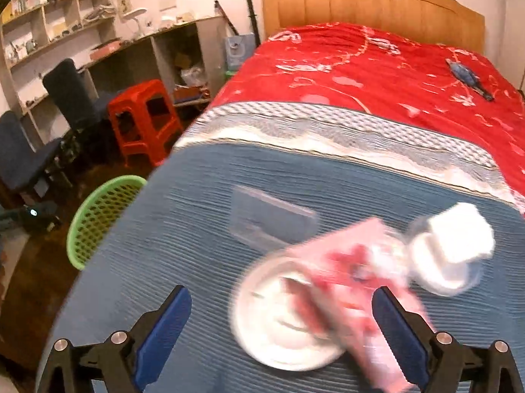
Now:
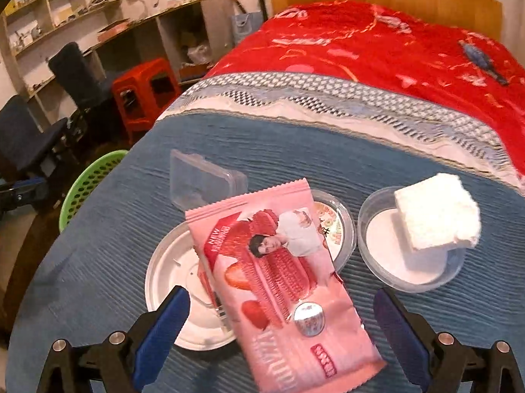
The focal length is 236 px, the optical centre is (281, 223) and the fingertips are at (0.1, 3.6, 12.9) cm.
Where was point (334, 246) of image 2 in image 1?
[403, 268]
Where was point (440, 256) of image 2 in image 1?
[463, 266]
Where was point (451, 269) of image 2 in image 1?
[472, 275]
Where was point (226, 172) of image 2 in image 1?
[301, 209]
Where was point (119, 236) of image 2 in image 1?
[177, 270]
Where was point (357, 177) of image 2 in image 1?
[395, 208]
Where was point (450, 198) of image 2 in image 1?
[471, 223]
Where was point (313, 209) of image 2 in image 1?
[386, 241]
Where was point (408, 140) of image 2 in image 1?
[423, 170]
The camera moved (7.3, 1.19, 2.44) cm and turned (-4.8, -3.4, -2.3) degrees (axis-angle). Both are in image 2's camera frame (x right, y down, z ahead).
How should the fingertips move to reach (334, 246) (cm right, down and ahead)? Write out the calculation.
In image 1: (403, 268)
Lens distortion: too large to triangulate
Depth by eye ≈ 14.4 cm
Right of the camera = (x − centre x) × depth ÷ focal length = (334 − 281) × 14.4 ÷ 236 = 3.2 cm
Down from the camera = (y − centre y) × depth ÷ focal length = (246 − 223) × 14.4 ÷ 236 = 1.4 cm
From the fingertips = (right, down, depth) − fingertips = (3.2, 1.4, 14.4) − (0.1, 3.6, 12.9) = (3.1, -2.2, 1.5) cm
Would the fingertips close on that exact spot? no
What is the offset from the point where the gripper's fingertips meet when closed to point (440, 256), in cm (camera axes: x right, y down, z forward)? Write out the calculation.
In image 1: (463, 266)
Lens distortion: too large to triangulate
Depth by eye ≈ 15.2 cm
Right of the camera ≈ 12.4 cm
Down from the camera ≈ 2.6 cm
From the fingertips = (right, down, depth) − fingertips = (12.4, 2.6, 15.2) − (0.1, 3.6, 12.9) = (12.3, -1.0, 2.3) cm
Would the fingertips close on that exact spot? no
